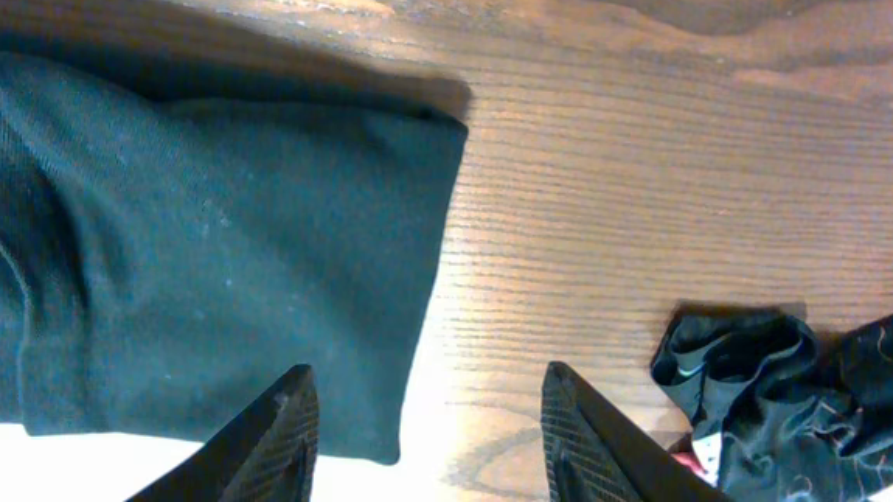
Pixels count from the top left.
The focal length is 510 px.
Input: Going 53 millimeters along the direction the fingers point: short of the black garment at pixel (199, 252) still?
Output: yes
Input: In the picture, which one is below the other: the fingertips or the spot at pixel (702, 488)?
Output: the spot at pixel (702, 488)
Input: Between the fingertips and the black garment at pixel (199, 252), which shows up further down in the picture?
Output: the fingertips
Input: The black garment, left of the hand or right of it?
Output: left
